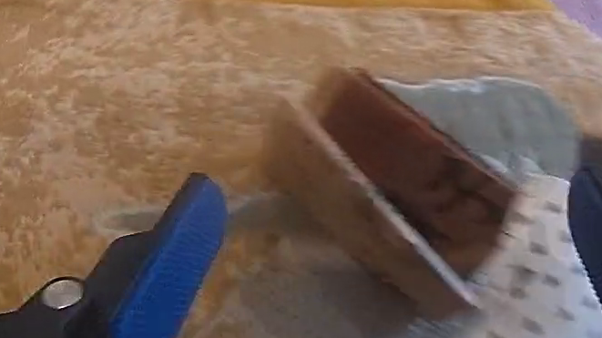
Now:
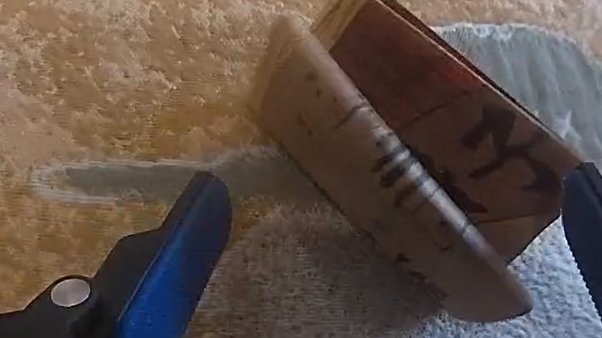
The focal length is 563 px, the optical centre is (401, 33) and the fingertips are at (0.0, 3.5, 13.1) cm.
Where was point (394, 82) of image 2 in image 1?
[372, 138]
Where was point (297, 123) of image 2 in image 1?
[297, 174]
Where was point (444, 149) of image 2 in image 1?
[413, 190]
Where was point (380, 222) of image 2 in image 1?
[366, 249]
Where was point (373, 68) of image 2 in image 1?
[355, 130]
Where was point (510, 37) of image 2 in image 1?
[481, 90]
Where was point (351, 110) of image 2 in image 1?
[336, 164]
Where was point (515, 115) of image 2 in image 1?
[465, 164]
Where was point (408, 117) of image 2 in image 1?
[383, 165]
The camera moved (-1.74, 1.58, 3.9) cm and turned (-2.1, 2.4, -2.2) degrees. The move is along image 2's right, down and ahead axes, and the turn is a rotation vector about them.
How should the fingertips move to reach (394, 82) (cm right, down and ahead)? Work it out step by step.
Same point in image 1: (372, 138)
Lens distortion: small
Without the rotation = (372, 138) rotated by (2.1, -2.4, 2.2) degrees = (345, 115)
Disparity in x = 345 - 394 = -49 px
Pixels from centre = 345 - 401 = -56 px
Depth = (focal length * move right - pixels from centre * move ahead) / disparity = (563 * (-1.74) - (-56) * 3.9) / (-49) = (-979.62 - (-218.4)) / (-49) = -761.22 / (-49) = 15.5 cm
Right of the camera = (x - centre x) * depth / focal length = (394 - 401) * 15.5 / 563 = -0.2 cm
Down from the camera = (y - centre y) * depth / focal length = (82 - 33) * 15.5 / 563 = 1.3 cm
From the fingertips = (right, down, depth) - fingertips = (-0.2, 1.3, 15.5) - (0.0, 3.5, 13.1) = (-0.2, -2.2, 2.4) cm
Between the fingers? no
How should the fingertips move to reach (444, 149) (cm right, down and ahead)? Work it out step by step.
Same point in image 1: (413, 190)
Lens distortion: small
Without the rotation = (413, 190) rotated by (2.1, -2.4, 2.2) degrees = (384, 168)
Disparity in x = 384 - 444 = -60 px
Pixels from centre = 384 - 401 = -17 px
Depth = (focal length * move right - pixels from centre * move ahead) / disparity = (563 * (-1.74) - (-17) * 3.9) / (-60) = (-979.62 - (-66.3)) / (-60) = -913.32 / (-60) = 15.2 cm
Right of the camera = (x - centre x) * depth / focal length = (444 - 401) * 15.2 / 563 = 1.2 cm
Down from the camera = (y - centre y) * depth / focal length = (149 - 33) * 15.2 / 563 = 3.1 cm
From the fingertips = (right, down, depth) - fingertips = (1.2, 3.1, 15.2) - (0.0, 3.5, 13.1) = (1.2, -0.4, 2.1) cm
Between the fingers? no
